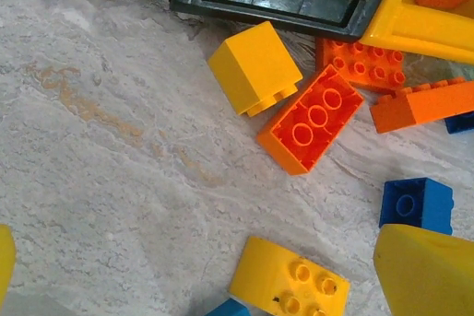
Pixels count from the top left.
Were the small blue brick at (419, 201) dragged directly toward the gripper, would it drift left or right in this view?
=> left
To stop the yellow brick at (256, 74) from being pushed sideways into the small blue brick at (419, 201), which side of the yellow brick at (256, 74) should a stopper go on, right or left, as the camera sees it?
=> right
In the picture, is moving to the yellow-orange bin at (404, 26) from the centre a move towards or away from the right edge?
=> towards
